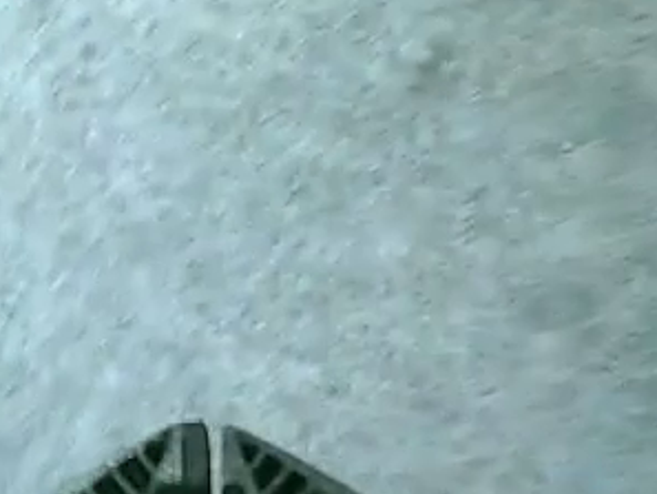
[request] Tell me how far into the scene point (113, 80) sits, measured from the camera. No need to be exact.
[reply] 13 in
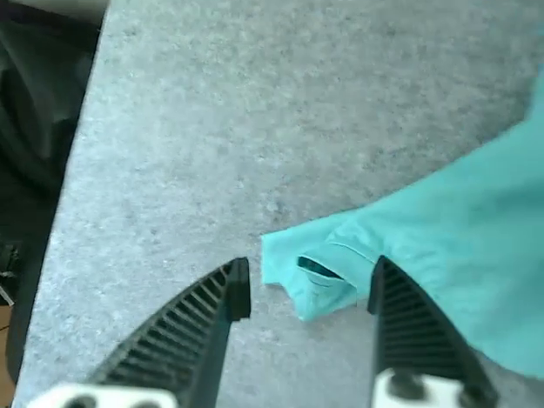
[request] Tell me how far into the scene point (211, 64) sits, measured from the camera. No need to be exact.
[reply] 14 in
